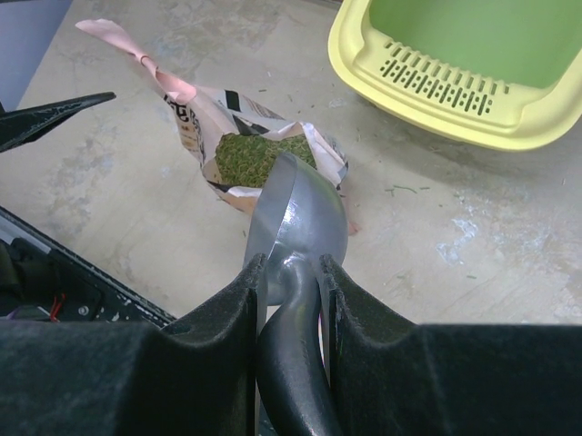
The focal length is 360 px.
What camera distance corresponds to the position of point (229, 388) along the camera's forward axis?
0.065 m

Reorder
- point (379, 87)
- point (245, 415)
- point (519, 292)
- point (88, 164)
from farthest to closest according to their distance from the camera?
point (88, 164) → point (519, 292) → point (379, 87) → point (245, 415)

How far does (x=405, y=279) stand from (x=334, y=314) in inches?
14.68

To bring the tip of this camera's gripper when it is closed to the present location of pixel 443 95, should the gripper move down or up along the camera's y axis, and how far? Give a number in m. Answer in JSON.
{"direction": "up", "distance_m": 0.149}

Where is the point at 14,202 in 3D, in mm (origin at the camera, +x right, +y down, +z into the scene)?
(-485, -36, 604)

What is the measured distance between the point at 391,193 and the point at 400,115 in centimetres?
10.9

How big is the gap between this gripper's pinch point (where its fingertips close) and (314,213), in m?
0.026

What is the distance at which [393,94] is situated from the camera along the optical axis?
383mm

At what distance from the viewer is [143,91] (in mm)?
574

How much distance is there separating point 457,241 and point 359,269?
12.5cm

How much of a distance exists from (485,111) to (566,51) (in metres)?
0.185

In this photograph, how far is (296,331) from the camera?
0.105 metres

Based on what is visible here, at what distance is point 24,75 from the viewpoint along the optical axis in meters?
0.640

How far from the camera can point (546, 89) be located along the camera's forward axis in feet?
1.153

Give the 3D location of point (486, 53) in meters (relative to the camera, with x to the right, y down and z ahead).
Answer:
(0.244, -0.218, 0.453)

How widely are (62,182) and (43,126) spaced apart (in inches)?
16.31

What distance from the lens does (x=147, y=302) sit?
1.703ft

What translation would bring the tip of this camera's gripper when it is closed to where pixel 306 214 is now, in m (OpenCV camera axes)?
(0.005, -0.019, 0.011)

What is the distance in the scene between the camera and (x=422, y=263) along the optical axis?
442 millimetres

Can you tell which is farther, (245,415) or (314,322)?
(314,322)

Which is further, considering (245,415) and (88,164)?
(88,164)

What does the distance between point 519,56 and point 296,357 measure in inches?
20.08

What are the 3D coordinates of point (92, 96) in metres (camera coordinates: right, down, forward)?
(-0.146, -0.090, 0.251)

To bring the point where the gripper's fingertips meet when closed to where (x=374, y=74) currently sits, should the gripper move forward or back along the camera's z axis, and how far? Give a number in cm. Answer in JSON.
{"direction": "forward", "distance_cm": 23.5}

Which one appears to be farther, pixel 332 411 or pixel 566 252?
pixel 566 252

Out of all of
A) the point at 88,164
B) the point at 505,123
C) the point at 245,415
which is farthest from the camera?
the point at 88,164

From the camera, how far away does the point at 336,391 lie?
0.290ft
